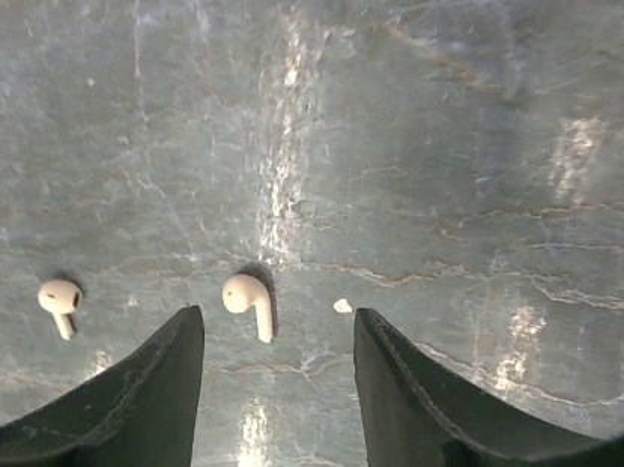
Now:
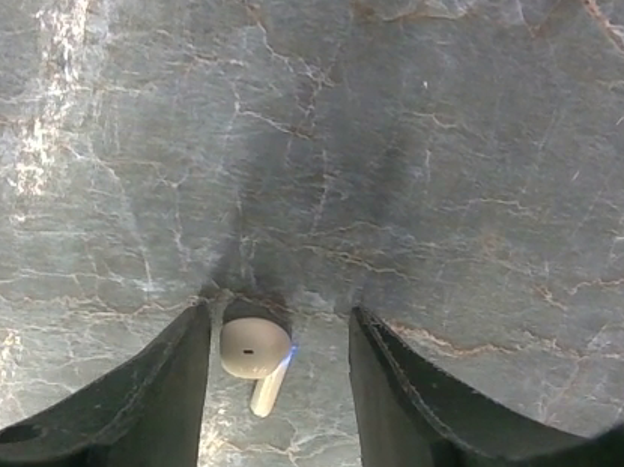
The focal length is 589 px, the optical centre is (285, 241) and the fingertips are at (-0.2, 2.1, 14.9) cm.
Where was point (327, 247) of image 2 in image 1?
[285, 217]
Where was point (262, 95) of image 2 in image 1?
[225, 132]
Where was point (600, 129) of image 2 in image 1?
[433, 106]
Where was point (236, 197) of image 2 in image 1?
[226, 195]
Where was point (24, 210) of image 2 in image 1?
[125, 221]
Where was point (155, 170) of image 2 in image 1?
[182, 186]
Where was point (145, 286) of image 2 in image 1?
[191, 258]
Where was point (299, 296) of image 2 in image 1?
[277, 253]
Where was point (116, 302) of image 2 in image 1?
[179, 270]
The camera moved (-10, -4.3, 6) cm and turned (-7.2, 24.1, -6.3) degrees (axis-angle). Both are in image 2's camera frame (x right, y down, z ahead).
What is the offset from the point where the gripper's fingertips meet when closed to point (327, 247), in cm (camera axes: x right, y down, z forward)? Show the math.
Match in image 1: (285, 217)
Lens distortion: small
With the camera's turn undone = (285, 217) rotated by (7.2, -24.1, 6.3) degrees = (27, 121)
Shift in x = 27 - 327 = -300 px
Pixels from centre = 27 - 285 = -258 px
Depth = (focal length · move right - pixels from centre · move ahead) / shift = (589 · (-10) - (-258) · 6) / (-300) = (-5890 - (-1548)) / (-300) = -4342 / (-300) = 14.5 cm
Right of the camera = (x - centre x) · depth / focal length = (327 - 285) · 14.5 / 589 = 1.0 cm
Down from the camera = (y - centre y) · depth / focal length = (247 - 241) · 14.5 / 589 = 0.1 cm
Offset = (right, down, depth) - fingertips = (1.0, 0.1, 14.5) - (-0.2, 2.1, 14.9) = (1.2, -2.0, -0.4) cm
Would the fingertips close on that exact spot? maybe
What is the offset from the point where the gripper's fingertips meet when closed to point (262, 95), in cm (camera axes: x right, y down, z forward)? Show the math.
Match in image 1: (225, 132)
Lens distortion: small
With the camera's turn undone = (225, 132) rotated by (7.2, -24.1, 6.3) degrees = (-41, 8)
Shift in x = -41 - 262 = -303 px
Pixels from centre = -41 - 285 = -326 px
Depth = (focal length · move right - pixels from centre · move ahead) / shift = (589 · (-10) - (-326) · 6) / (-303) = (-5890 - (-1956)) / (-303) = -3934 / (-303) = 13.0 cm
Right of the camera = (x - centre x) · depth / focal length = (262 - 285) · 13.0 / 589 = -0.5 cm
Down from the camera = (y - centre y) · depth / focal length = (95 - 241) · 13.0 / 589 = -3.2 cm
Offset = (right, down, depth) - fingertips = (-0.5, -3.2, 13.0) - (-0.2, 2.1, 14.9) = (-0.3, -5.3, -1.9) cm
Would the fingertips close on that exact spot? no
